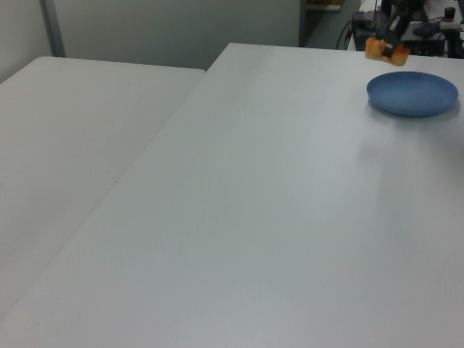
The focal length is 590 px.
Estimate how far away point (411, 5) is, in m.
1.30
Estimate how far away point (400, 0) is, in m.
1.30
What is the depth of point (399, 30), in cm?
137.1
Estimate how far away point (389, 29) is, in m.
1.33
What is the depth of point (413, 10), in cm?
130.7
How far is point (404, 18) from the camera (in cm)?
133.6
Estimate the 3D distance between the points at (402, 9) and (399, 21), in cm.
2.8
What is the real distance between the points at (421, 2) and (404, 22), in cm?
5.8
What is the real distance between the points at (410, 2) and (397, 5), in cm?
2.8
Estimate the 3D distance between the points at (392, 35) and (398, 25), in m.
0.03
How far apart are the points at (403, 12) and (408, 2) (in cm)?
2.4
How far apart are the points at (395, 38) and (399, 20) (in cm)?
4.0
